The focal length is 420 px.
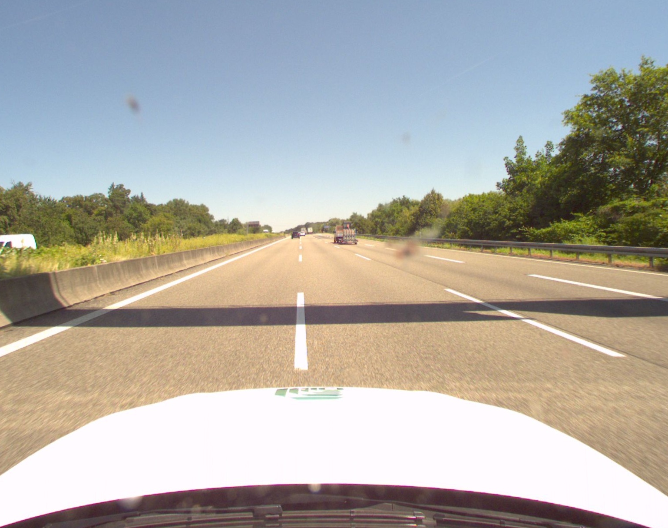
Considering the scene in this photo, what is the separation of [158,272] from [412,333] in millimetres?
10743

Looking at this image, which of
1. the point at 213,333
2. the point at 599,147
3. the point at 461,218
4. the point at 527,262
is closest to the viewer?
the point at 213,333

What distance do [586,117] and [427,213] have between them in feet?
102

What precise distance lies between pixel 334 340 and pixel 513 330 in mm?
2738

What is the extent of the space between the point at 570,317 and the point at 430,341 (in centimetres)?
313

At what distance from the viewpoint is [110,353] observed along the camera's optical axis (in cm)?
533

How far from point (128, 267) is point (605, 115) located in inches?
1141

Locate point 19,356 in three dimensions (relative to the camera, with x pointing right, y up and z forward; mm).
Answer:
(-4007, -1164, 5185)

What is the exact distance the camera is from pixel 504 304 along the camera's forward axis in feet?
29.0

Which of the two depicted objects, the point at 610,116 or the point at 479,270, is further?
the point at 610,116

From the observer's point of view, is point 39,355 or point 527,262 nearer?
point 39,355

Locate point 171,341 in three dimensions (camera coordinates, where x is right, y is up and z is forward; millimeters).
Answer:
(-2341, -1081, 5970)

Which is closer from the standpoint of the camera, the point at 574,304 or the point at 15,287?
the point at 15,287

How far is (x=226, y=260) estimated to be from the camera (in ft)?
78.5

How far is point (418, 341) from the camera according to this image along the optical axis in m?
6.01

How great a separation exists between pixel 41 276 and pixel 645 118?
30.5m

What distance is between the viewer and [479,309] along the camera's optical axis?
825 centimetres

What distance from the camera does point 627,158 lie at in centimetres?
2360

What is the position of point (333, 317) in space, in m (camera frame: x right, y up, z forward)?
(-0.04, -0.92, 7.55)

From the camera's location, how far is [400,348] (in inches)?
223

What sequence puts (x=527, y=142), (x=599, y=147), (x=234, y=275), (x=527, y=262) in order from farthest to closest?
1. (x=527, y=142)
2. (x=599, y=147)
3. (x=527, y=262)
4. (x=234, y=275)

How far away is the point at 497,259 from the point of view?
21814 mm

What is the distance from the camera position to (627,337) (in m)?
6.15
